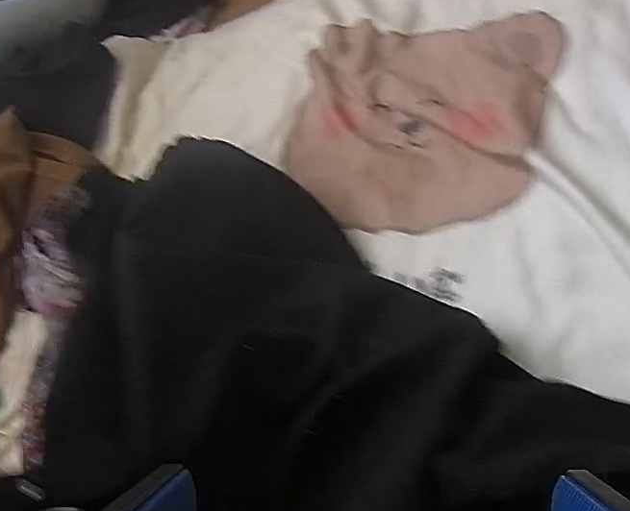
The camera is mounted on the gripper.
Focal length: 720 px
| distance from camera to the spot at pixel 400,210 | 42.4 cm |
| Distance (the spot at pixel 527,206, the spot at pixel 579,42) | 12.5 cm |
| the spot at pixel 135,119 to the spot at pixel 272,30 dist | 14.8 cm |
